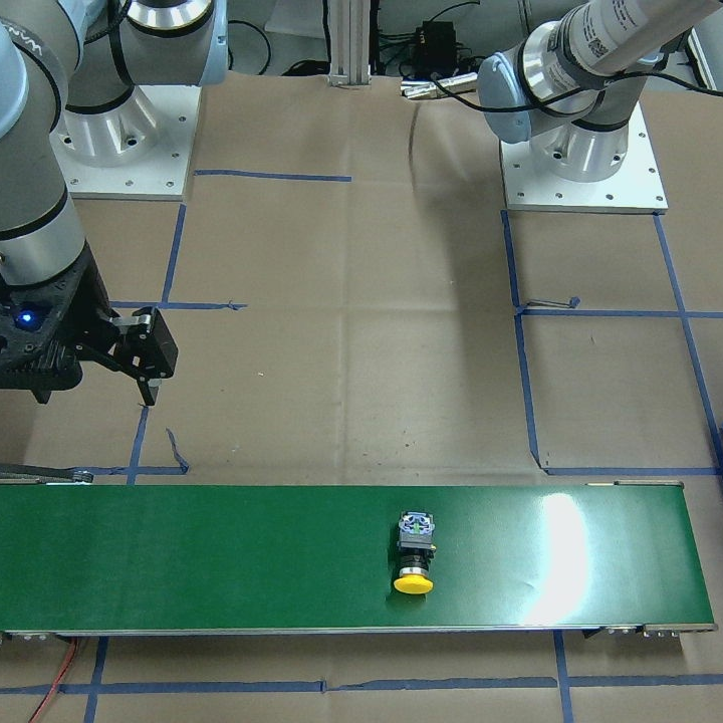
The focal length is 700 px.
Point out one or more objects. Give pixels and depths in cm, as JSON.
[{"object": "aluminium frame post", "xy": [348, 20], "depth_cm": 108.9}, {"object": "red black wire pair", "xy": [74, 645], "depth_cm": 73.6}]
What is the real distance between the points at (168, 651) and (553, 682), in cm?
41.2
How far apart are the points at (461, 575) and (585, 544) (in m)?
0.14
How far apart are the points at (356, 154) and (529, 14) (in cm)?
161.3
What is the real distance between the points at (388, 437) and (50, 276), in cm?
49.6
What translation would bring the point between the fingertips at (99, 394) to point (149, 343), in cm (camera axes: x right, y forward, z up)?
6.9, -7.2, 4.2
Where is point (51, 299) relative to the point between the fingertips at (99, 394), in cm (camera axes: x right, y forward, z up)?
3.4, -15.3, 6.8
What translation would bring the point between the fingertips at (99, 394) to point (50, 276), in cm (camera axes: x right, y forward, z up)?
3.2, -15.1, 8.4
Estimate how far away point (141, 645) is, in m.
0.74
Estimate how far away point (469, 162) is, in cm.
111.8
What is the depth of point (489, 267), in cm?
102.7
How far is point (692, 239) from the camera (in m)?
1.07
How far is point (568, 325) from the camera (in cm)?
98.2
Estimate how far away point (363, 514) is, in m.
0.76
